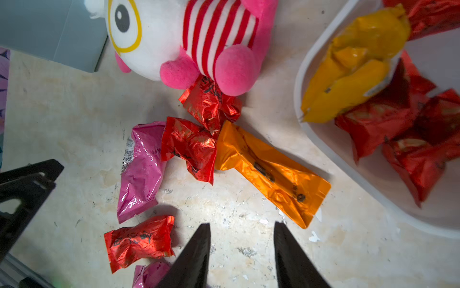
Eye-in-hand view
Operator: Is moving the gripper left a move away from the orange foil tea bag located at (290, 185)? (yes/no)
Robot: yes
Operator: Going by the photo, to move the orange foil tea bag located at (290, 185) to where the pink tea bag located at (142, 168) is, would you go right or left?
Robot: left
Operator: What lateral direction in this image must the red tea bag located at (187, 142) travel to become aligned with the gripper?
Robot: right
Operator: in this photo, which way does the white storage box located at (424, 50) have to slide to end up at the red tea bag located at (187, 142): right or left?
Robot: left
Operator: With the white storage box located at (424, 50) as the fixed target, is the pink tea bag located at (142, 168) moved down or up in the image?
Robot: up
